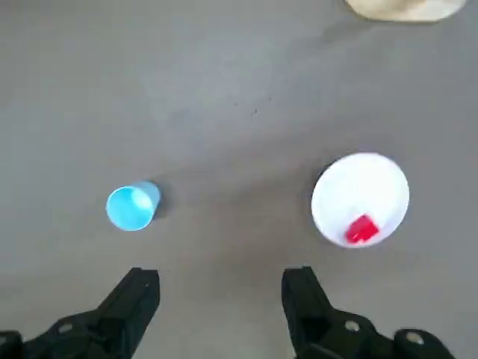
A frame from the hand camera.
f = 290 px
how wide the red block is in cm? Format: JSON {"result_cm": 4.2}
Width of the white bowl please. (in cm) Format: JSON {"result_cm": 18.6}
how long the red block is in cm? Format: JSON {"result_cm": 6.0}
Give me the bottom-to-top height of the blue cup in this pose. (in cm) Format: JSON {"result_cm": 7.9}
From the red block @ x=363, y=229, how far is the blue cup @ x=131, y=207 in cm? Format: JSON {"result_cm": 43.1}
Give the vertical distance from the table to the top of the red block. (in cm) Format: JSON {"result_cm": 3.3}
